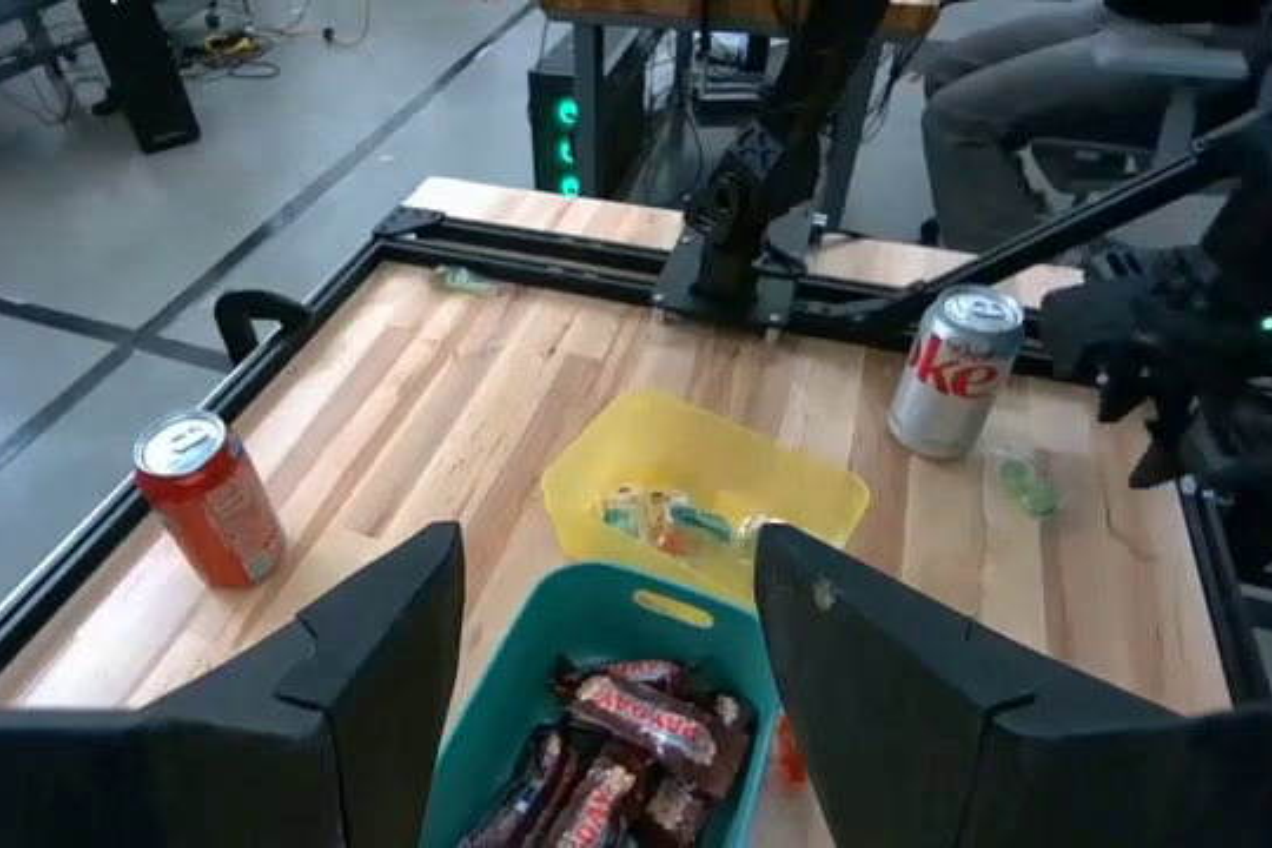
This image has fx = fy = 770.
Prompt: If I'm looking into the lens and want the silver can located at 971,330 moved next to the red can located at 201,486, do I move it to my left or right?
Response: right

Prompt: Which way would a fan aimed from the red can located at 201,486 at the silver can located at 971,330 push the air, right or left as seen by the camera?
Response: right

